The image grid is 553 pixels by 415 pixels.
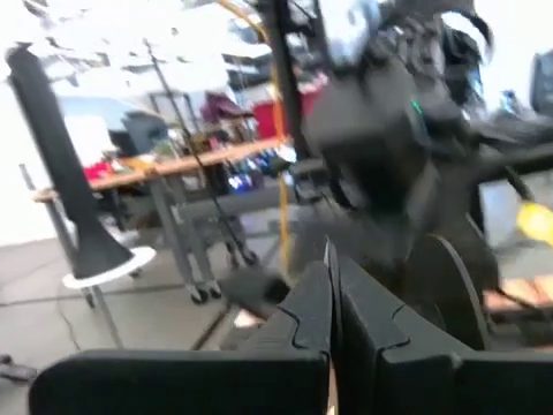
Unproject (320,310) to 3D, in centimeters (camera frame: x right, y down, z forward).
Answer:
(0.9, 2.0, 7.1)

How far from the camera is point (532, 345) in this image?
449 millimetres

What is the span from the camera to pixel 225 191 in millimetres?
2702

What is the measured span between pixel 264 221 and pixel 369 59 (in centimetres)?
239.8

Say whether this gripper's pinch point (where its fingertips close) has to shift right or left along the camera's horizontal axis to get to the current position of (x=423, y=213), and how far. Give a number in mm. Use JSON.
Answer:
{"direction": "right", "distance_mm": 72}

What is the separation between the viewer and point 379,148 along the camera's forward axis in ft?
0.637

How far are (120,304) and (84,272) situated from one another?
143.3 cm

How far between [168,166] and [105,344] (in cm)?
116.3

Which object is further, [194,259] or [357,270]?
[194,259]

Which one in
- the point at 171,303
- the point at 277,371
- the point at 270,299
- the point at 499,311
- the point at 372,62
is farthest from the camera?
the point at 171,303

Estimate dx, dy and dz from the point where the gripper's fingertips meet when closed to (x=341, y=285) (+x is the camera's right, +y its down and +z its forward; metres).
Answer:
(-0.001, -0.002, -0.024)

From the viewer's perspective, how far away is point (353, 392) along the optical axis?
0.077 meters

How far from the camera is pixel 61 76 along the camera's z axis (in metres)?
4.638

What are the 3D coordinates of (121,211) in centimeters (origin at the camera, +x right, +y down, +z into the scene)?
(-139.2, 3.7, 344.2)

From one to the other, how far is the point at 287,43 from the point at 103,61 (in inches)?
180.71

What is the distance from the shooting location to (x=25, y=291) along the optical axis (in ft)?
12.338

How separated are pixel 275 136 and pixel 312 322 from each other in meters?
1.939

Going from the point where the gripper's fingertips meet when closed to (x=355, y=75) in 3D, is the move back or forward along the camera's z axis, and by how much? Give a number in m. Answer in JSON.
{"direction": "forward", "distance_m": 0.111}

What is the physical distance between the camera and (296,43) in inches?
35.71

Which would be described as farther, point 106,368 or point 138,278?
point 138,278

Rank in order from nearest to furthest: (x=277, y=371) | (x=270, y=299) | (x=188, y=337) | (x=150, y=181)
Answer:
1. (x=277, y=371)
2. (x=270, y=299)
3. (x=188, y=337)
4. (x=150, y=181)

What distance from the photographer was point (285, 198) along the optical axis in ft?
3.305

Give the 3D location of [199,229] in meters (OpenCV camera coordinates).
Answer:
(-0.515, 0.153, 2.567)

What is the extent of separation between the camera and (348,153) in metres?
0.203

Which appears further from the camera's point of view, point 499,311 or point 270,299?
point 499,311

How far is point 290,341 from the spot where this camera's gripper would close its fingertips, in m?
0.051

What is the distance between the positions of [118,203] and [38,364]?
1.507 m
